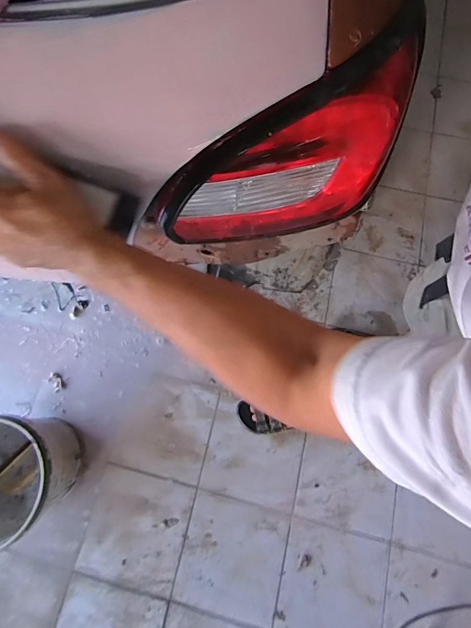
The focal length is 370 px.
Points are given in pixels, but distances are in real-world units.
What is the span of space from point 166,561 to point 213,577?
14.4 centimetres

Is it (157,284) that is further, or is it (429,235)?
(429,235)

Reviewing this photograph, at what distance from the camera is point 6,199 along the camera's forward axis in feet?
0.972

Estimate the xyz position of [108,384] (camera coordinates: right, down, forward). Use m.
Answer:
(-0.425, 0.221, 1.267)

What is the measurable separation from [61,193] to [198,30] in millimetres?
185

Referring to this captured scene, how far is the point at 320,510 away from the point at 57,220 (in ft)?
3.947

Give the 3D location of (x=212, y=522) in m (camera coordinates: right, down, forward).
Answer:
(-0.071, 0.614, 1.204)

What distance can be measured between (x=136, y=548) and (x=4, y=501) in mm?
402

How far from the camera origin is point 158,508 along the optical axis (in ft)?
3.978

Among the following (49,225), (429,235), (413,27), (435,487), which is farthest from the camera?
(429,235)

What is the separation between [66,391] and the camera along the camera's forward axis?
1.266m

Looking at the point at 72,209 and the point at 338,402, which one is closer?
the point at 338,402

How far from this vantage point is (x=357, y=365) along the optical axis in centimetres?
24.5

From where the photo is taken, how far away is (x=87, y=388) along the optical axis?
1.267 metres

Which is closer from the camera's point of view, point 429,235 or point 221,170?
point 221,170

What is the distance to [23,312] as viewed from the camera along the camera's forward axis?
51.37 inches

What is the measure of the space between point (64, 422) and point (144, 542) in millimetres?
435

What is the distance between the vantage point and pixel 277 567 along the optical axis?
1.197 metres

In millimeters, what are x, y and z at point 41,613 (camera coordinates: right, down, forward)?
(-565, 851, 1181)

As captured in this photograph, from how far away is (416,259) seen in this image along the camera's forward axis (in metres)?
1.346

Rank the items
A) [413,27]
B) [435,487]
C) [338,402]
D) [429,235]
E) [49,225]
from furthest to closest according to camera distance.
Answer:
[429,235] → [413,27] → [49,225] → [338,402] → [435,487]

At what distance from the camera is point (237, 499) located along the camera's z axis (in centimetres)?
122.2

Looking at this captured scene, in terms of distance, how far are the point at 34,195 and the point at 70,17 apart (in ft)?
0.491
